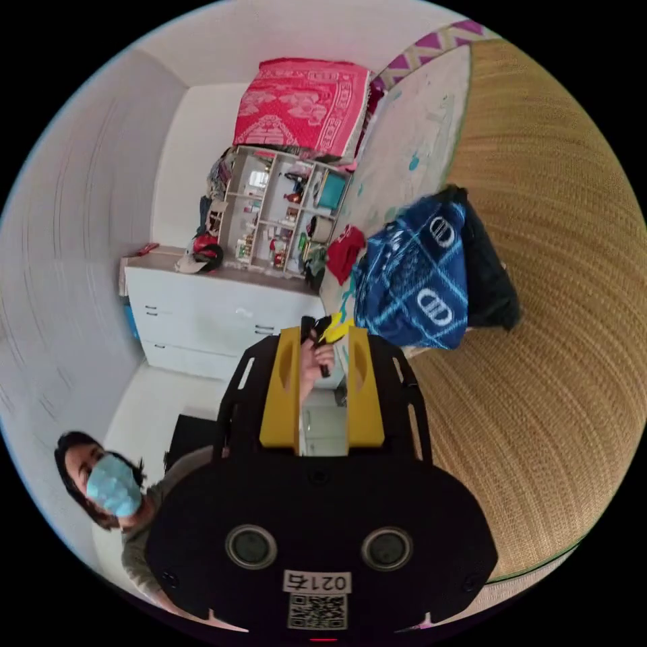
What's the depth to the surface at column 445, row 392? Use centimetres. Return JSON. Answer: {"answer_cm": 43.6}
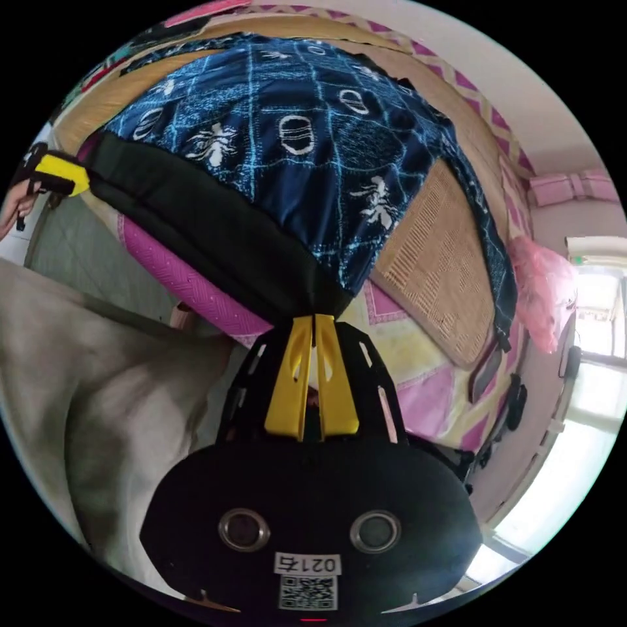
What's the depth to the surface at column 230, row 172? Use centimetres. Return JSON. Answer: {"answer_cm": 11.1}
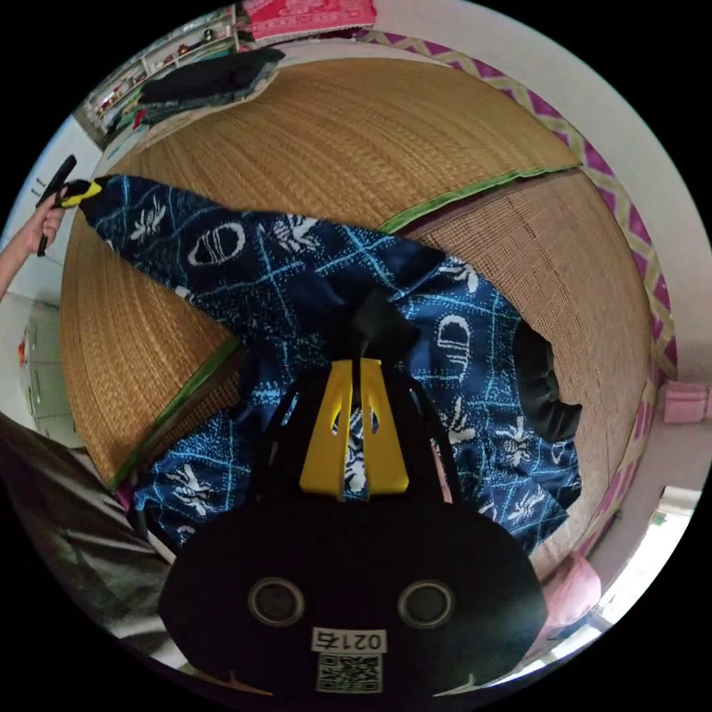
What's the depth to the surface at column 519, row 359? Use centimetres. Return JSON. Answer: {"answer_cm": 18.0}
